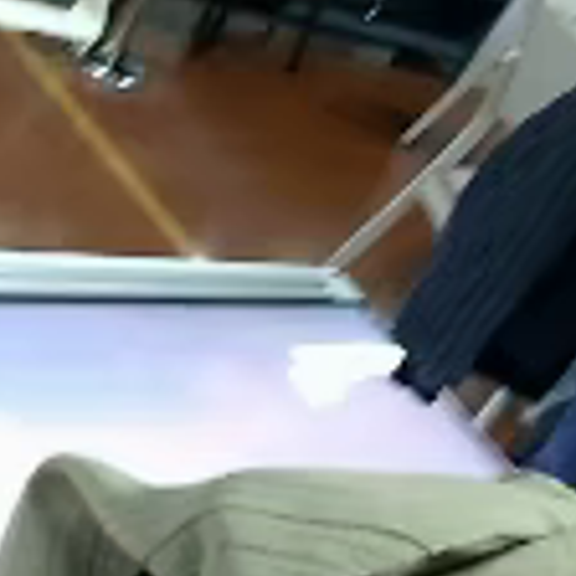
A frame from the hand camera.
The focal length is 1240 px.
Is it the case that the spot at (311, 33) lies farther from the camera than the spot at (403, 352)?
yes

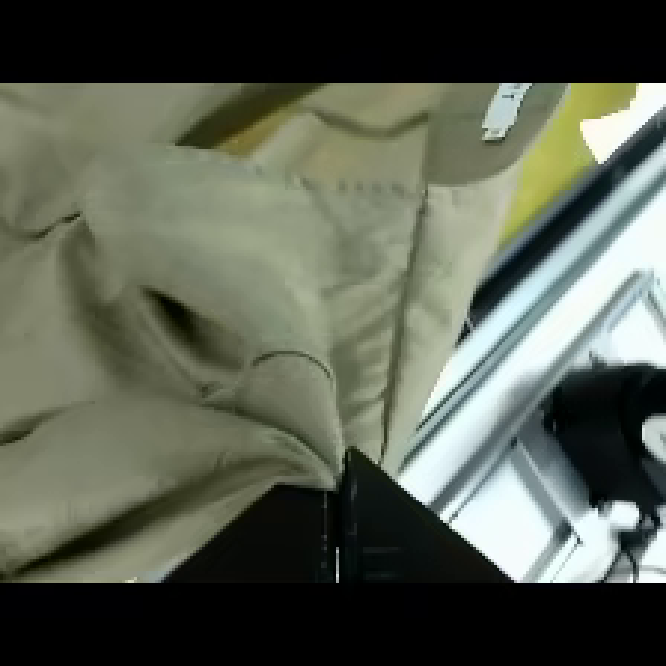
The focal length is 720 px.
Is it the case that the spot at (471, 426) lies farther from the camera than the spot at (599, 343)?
no

